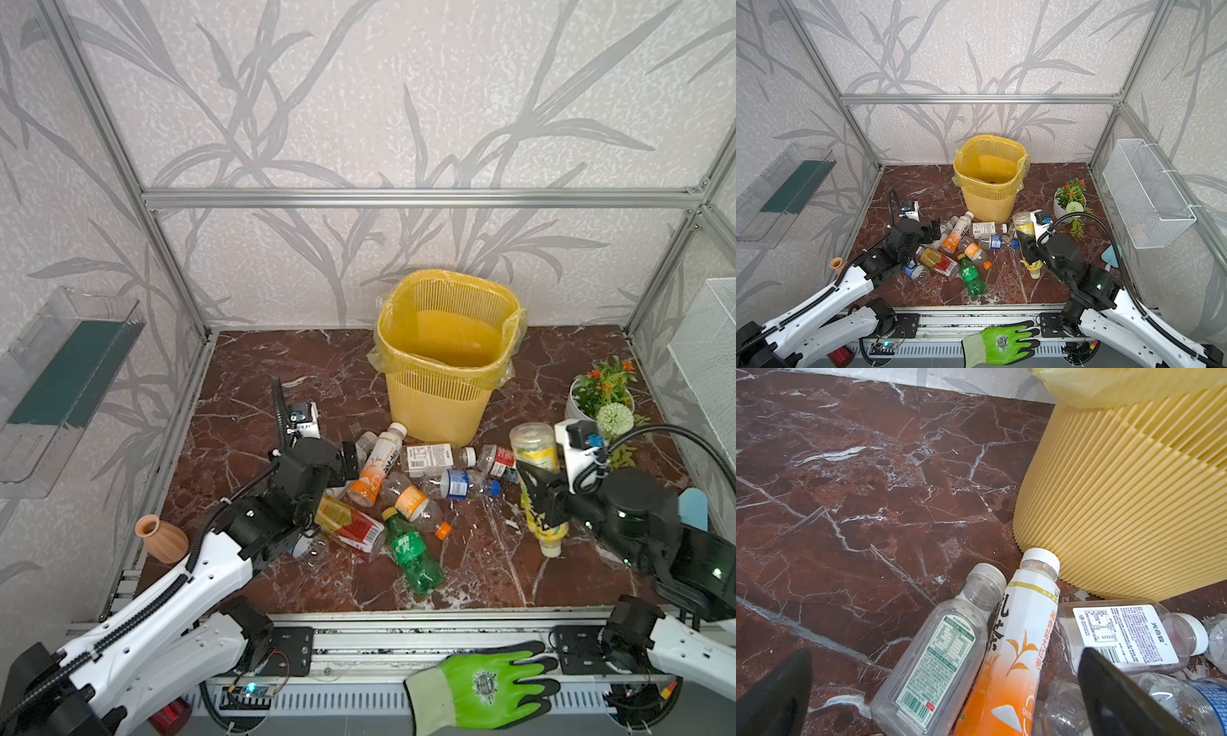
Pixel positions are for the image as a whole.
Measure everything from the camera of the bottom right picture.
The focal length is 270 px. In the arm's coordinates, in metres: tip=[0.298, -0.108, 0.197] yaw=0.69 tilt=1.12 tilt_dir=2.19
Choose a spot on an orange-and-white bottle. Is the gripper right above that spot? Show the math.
Orange-and-white bottle: pixel (1011, 659)
Spot straight below the gripper: (915, 700)
Error right in the picture ≈ 0.078 m
Error up in the picture ≈ 0.027 m
Picture right, in the arm's axes = (cos(yaw), sin(yaw)) = (cos(0.69), sin(0.69)) = (0.771, 0.637)
Picture up, in the arm's axes = (-sin(yaw), cos(yaw)) = (-0.637, 0.771)
Move = error right × picture right + error up × picture up = 0.078 × (0.771, 0.637) + 0.027 × (-0.637, 0.771) = (0.043, 0.071) m
New position = tip + move = (0.298, -0.108) + (0.043, 0.071) = (0.341, -0.037) m
Distance to move = √(0.043² + 0.071²) = 0.083 m
Lined up (within 0.02 m)? 0.083 ≥ 0.02, so no
